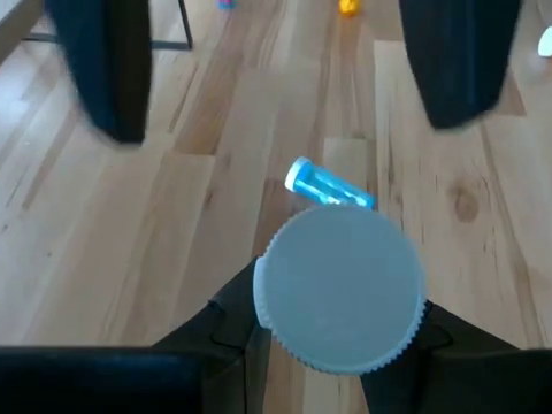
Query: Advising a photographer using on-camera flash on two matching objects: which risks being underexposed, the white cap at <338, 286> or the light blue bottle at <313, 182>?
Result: the light blue bottle
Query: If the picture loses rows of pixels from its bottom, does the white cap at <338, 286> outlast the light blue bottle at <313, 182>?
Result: no
